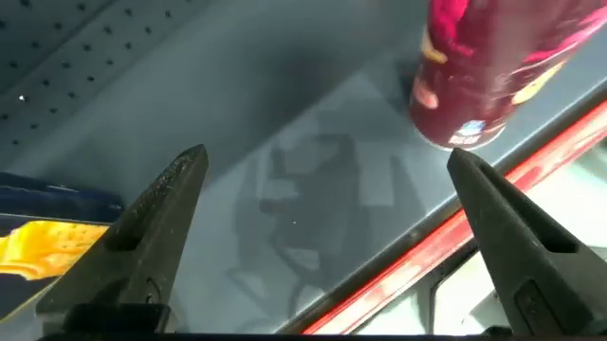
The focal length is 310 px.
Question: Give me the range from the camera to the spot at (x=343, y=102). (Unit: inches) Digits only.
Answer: 9

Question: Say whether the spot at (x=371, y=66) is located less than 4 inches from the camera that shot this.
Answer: no

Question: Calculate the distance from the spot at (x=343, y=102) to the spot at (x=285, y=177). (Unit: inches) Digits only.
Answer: 3

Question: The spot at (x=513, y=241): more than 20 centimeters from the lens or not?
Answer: no

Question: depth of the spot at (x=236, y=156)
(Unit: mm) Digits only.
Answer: 252

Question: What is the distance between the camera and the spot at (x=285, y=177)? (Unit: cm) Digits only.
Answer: 24

